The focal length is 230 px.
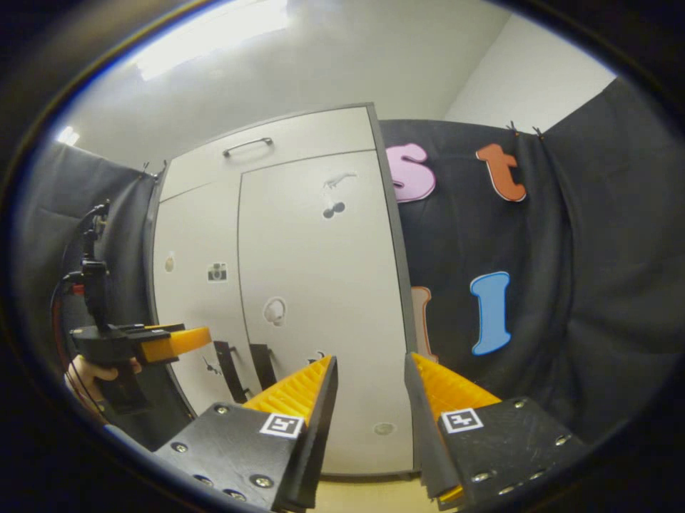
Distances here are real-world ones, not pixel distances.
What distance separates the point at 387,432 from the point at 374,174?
521mm

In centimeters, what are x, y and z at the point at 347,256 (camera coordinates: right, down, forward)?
(0.7, -0.1, 34.2)

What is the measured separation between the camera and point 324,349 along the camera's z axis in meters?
0.327

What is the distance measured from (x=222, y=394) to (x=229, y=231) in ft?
1.182

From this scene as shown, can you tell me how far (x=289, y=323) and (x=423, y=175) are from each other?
614mm

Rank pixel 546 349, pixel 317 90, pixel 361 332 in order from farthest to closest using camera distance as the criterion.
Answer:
pixel 317 90 → pixel 546 349 → pixel 361 332

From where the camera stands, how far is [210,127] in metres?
1.496

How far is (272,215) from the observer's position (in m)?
0.367

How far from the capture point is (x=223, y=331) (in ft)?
1.146

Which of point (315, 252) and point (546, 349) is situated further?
point (546, 349)

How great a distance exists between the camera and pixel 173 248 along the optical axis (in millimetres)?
382

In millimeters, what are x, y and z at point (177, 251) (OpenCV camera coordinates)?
(-337, -14, 382)

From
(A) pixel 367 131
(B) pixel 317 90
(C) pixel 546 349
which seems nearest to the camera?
(A) pixel 367 131

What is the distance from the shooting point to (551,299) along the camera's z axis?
0.531m

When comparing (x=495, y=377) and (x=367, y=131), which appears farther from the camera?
(x=495, y=377)

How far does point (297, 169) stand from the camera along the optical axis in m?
0.380

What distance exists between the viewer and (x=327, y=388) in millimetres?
105

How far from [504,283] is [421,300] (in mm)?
276

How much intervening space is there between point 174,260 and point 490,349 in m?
0.879

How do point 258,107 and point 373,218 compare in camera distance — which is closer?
point 373,218

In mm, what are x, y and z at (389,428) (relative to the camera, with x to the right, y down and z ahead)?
(73, 348, 296)

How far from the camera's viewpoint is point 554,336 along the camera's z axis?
527mm

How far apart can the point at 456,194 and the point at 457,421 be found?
2.354ft
